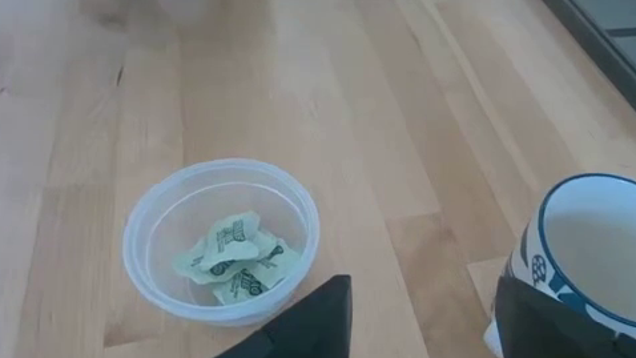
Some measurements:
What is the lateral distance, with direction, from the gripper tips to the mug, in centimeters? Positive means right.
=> 11.8
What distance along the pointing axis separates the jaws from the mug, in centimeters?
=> 12.4
